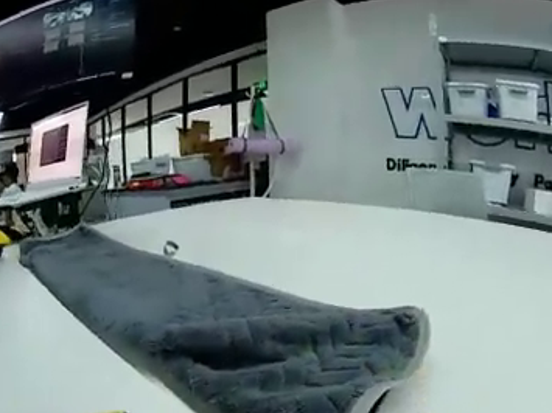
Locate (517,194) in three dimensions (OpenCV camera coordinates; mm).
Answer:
(1830, -172, 2025)

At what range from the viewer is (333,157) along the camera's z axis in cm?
275.8

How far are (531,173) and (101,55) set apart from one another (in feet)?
8.76

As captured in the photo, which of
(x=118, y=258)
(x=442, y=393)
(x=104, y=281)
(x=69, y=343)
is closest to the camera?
(x=442, y=393)

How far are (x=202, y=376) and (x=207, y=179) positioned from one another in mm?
2850

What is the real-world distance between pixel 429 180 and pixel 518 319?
1319 millimetres

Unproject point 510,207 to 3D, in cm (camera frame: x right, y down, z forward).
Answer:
(151.0, -6.1, 173.5)

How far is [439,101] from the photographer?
232.0 centimetres

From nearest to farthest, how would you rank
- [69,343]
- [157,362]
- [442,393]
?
[442,393], [157,362], [69,343]

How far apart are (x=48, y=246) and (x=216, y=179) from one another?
2471 mm

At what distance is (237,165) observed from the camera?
3.03m

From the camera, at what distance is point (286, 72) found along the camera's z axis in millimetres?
2865

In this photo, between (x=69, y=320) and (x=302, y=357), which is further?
(x=69, y=320)

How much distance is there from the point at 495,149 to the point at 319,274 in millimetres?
2398

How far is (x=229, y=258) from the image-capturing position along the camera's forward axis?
49.0 centimetres

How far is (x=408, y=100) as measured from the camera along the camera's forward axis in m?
2.46

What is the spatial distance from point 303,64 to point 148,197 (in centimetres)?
176.8

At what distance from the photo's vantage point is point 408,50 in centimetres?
240.1

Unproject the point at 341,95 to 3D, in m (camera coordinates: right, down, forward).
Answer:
(0.547, -0.962, 2.658)

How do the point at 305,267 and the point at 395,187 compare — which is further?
the point at 395,187

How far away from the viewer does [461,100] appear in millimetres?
1806

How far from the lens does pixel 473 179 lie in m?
1.44

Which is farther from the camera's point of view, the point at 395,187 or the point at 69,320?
the point at 395,187
